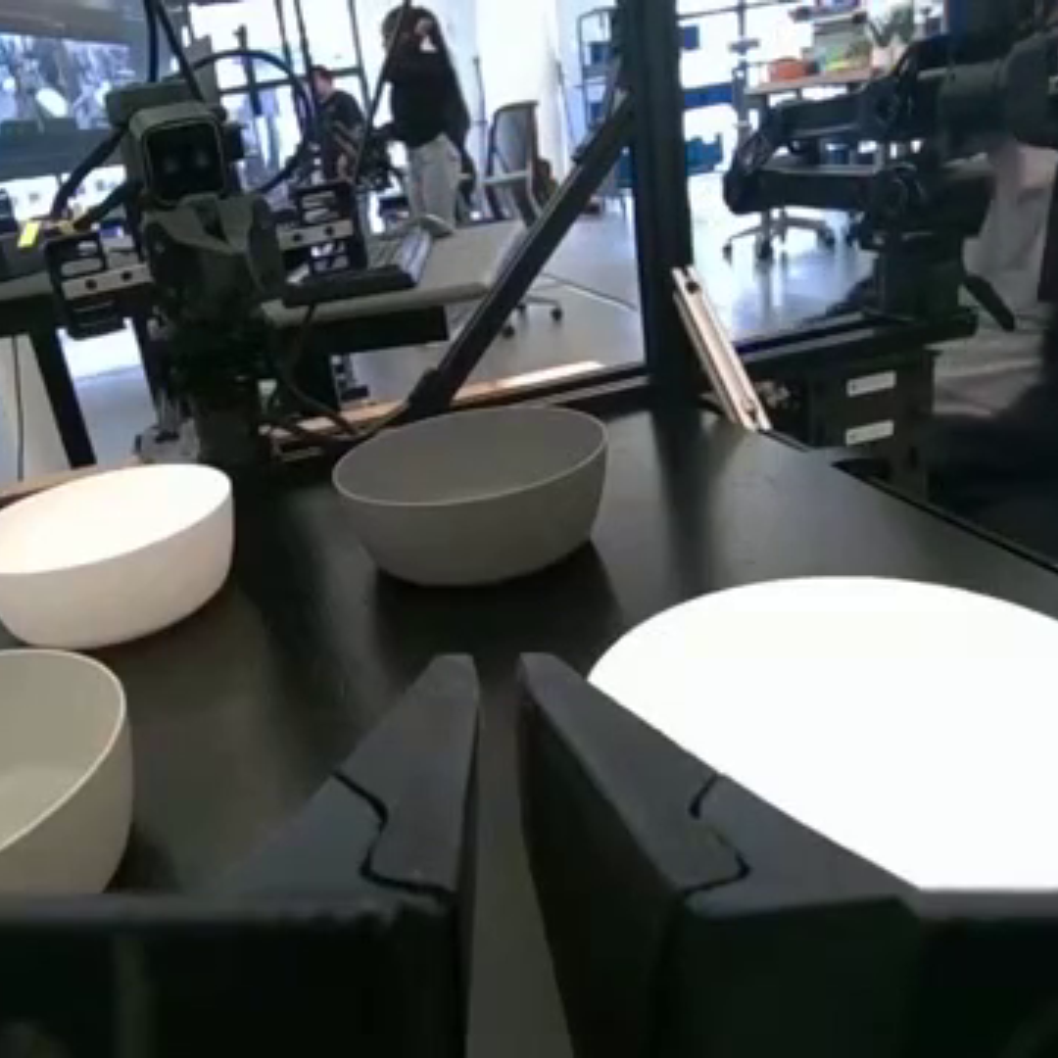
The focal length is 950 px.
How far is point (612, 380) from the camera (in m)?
0.827
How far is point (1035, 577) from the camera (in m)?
0.445
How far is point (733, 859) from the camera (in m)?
0.061
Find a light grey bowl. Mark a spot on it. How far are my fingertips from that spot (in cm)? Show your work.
Where the fingertips would meet: pixel (498, 704), depth ~ 11.0 cm
Light grey bowl: pixel (509, 512), depth ~ 49.9 cm
Ahead = object depth - fingertip depth = 49.9 - 11.0 = 38.9 cm
Right of the fingertips ~ 4.2 cm
Down from the fingertips ~ -3.2 cm
Straight-line distance = sqrt(ahead**2 + right**2 + down**2) = sqrt(38.9**2 + 4.2**2 + (-3.2)**2) = 39.3 cm
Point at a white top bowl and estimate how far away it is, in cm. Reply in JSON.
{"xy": [915, 709], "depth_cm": 32.2}
